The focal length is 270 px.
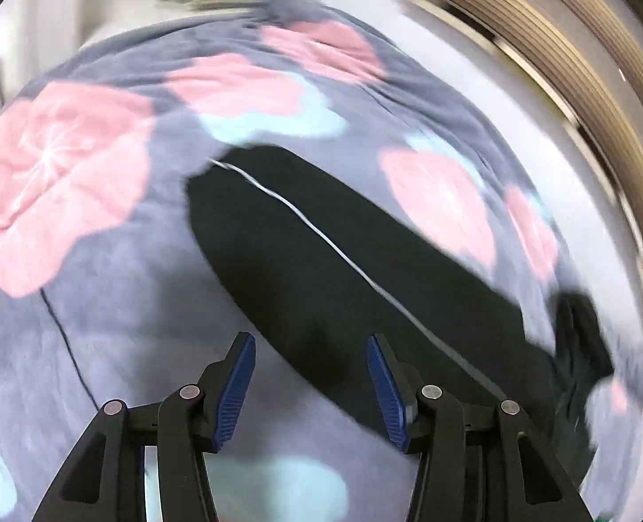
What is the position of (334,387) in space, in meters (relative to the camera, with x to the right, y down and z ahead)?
(0.010, 0.098, 0.198)

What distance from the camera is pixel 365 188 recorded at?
1.019ft

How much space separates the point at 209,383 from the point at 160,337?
121mm

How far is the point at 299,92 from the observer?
36.5 cm

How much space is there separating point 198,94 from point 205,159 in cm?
13.8

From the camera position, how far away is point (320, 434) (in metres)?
0.181

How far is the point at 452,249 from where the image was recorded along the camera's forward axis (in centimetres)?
33.3

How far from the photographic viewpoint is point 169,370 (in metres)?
0.161

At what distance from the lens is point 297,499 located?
148 mm

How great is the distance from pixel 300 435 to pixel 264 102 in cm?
38.5

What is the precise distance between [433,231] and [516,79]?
47.6cm

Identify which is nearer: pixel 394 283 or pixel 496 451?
pixel 496 451

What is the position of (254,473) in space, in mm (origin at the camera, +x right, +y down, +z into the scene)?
(-47, 152, 148)

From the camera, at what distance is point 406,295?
10.00 inches

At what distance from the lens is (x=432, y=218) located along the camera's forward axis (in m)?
0.340

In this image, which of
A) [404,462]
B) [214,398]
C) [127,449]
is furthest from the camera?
[404,462]

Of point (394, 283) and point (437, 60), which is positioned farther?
point (437, 60)

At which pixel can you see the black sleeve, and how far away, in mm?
(341, 256), 247 mm
